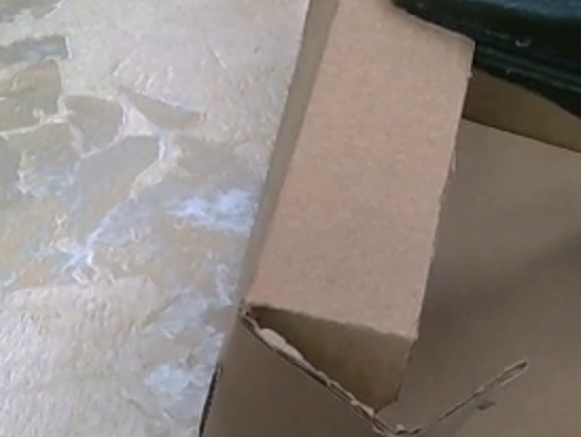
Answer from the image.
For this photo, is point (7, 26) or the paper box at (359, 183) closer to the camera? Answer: It's the paper box at (359, 183).
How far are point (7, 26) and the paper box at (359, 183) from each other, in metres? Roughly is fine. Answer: Roughly 0.16 metres.
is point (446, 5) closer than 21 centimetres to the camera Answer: yes
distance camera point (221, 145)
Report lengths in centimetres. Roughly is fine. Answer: The depth is 23 centimetres.
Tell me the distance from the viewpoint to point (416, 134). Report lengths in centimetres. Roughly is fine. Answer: It's 12 centimetres away.
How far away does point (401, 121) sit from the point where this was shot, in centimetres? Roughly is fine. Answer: It's about 13 centimetres away.
